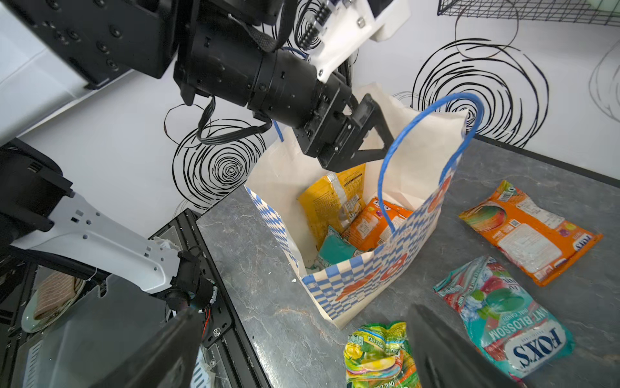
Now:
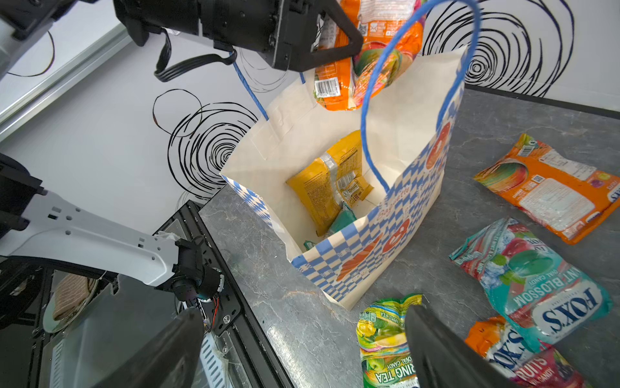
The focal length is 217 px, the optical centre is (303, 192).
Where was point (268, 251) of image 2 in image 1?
[263, 267]
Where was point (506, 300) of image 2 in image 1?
[482, 334]
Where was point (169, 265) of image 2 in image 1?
[168, 277]
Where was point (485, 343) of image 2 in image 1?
hidden
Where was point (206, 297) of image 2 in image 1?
[198, 308]
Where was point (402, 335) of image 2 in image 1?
[387, 360]
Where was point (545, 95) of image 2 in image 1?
[525, 147]
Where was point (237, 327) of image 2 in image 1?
[227, 340]
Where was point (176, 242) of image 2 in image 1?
[179, 254]
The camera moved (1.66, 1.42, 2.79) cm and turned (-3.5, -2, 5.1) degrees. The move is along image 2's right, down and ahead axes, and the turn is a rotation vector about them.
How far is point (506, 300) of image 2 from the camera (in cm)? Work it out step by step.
Same point in image 1: (482, 334)
Lens distortion: small, but non-square pixels can throw off triangulation
Depth by eye ≈ 28.8 cm
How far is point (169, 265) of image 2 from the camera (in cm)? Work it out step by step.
Same point in image 1: (168, 277)
Lens distortion: small
Without the rotation = (168, 277) rotated by (3.5, 2, -5.1) degrees = (188, 271)
Parallax in x = 188 - 169 = 19 px
Pixels from centre = 188 - 303 = -115 px
Depth = (focal length × move right - pixels from centre × move ahead) / parallax = (217 × 1.66 - (-115) × 2.79) / 19 = (360.22 - (-320.85)) / 19 = 681.07 / 19 = 35.8 cm
